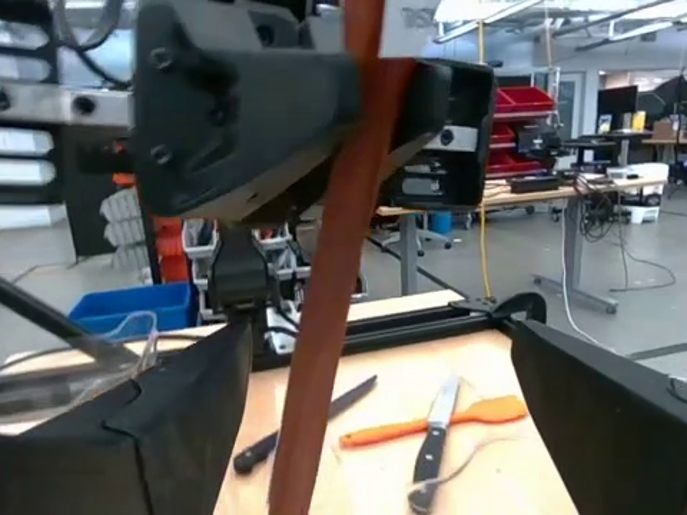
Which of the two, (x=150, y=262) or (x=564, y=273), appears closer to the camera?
(x=150, y=262)

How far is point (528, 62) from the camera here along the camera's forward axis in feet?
17.804

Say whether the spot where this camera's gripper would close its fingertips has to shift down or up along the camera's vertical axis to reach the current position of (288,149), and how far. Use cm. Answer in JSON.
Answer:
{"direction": "up", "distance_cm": 3.9}

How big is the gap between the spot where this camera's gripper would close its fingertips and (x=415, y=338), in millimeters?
576

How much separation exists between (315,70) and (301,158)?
0.016 metres

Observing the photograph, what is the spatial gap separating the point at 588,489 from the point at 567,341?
0.087ft

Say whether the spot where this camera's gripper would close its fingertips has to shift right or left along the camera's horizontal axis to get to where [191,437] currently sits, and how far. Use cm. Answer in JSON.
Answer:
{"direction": "left", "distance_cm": 3.3}

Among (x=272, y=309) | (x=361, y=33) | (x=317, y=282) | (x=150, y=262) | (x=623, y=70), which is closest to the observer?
(x=361, y=33)

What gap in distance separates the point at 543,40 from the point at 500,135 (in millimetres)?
1792

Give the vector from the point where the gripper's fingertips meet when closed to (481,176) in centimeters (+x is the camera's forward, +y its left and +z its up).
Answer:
(7.0, -4.5, 5.0)

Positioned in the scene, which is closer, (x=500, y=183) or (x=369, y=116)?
(x=369, y=116)

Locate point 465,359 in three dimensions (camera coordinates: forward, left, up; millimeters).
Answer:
(614, -163, -136)

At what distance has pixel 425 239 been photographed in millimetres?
4515

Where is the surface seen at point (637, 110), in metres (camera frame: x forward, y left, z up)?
(5.054, -3.232, 1.613)

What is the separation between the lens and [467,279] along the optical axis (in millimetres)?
3346

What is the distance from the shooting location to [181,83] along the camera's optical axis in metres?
0.118

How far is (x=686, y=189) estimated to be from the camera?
5.599m

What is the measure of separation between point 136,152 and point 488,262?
12.253ft

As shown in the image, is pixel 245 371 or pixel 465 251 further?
pixel 465 251

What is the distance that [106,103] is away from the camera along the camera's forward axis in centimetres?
13.0

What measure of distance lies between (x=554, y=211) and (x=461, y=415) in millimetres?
5247

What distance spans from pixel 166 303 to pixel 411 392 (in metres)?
2.030

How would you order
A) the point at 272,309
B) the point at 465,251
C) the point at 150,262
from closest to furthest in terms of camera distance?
the point at 272,309 < the point at 150,262 < the point at 465,251

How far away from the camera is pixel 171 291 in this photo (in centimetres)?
233.5

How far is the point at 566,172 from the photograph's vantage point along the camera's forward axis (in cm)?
289.8

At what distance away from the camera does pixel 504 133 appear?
14.852 feet

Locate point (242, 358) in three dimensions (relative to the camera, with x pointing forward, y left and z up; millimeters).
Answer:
(96, 21, -21)
